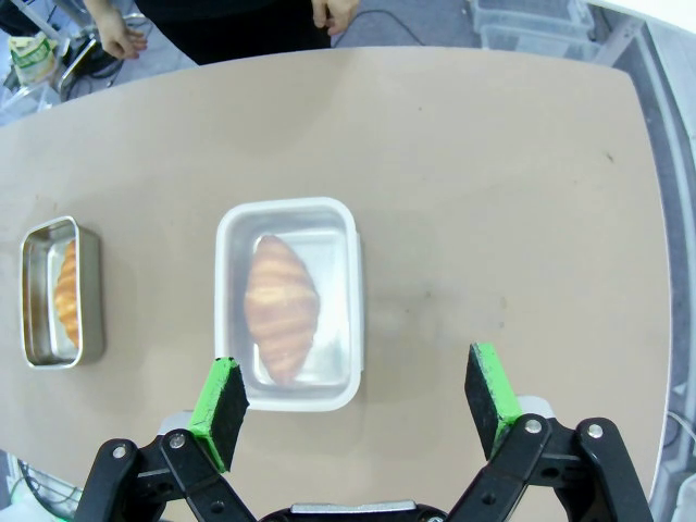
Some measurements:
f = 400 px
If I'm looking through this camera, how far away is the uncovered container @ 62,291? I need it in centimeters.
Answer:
Approximately 39.2 cm.
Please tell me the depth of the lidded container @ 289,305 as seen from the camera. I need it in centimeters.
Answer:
Approximately 36.1 cm.
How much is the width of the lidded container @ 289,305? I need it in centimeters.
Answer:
Approximately 13.7 cm.
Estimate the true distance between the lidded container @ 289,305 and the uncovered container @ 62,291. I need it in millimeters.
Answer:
Approximately 292 mm.
